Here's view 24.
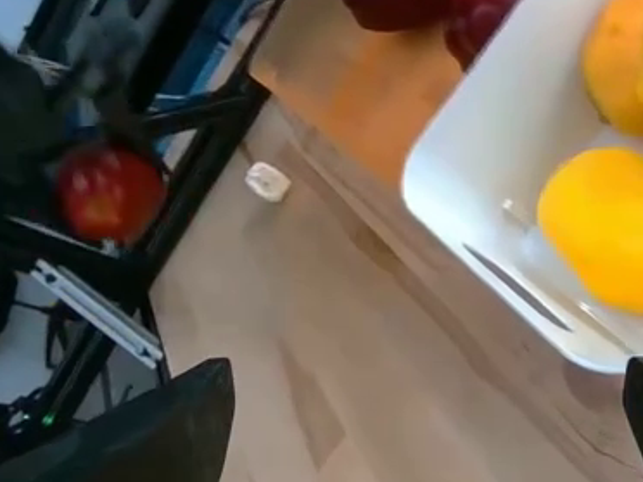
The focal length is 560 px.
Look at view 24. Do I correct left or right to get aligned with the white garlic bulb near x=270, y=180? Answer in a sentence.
I'm going with left.
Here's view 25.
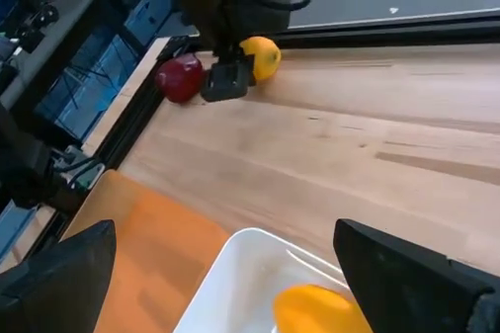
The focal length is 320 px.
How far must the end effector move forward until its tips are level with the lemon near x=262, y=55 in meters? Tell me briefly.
About 0.368 m along the axis.
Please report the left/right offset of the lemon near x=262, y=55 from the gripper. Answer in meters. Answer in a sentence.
It's 0.068 m to the right.
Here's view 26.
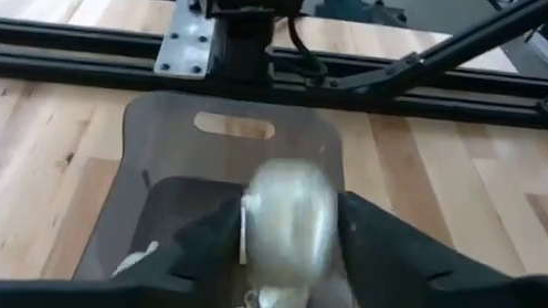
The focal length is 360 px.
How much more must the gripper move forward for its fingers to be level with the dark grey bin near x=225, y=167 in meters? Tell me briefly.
Around 0.175 m to go.
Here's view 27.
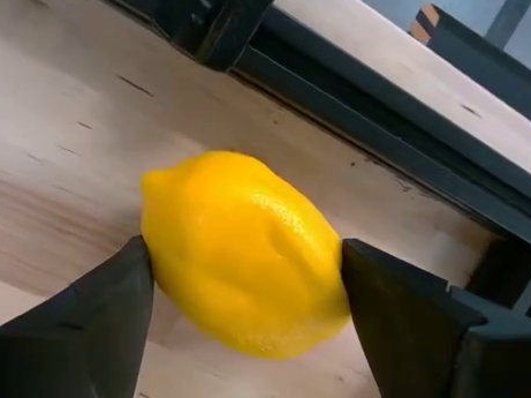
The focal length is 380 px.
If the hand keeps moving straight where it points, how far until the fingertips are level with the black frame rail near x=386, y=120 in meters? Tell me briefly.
Roughly 0.021 m ahead of the tips.
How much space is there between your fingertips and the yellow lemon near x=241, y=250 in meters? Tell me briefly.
0.019 m, roughly.
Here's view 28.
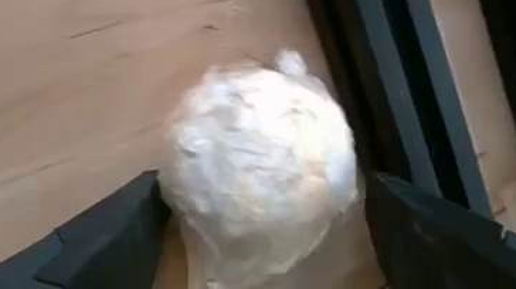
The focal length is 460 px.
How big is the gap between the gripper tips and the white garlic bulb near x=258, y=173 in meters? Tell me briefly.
Approximately 0.023 m.
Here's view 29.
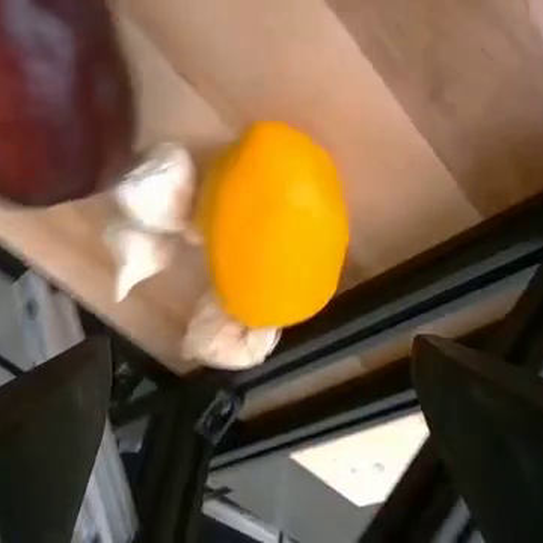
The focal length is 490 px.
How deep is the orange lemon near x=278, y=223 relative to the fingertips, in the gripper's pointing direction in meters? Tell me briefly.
About 0.064 m, forward only.
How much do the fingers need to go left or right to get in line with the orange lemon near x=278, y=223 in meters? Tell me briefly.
For the orange lemon near x=278, y=223: 0.006 m to the right.
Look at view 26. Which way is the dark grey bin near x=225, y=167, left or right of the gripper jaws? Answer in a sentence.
It's left for the dark grey bin near x=225, y=167.
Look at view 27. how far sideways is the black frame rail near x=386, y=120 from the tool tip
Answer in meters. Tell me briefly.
Close to 0.040 m to the right.
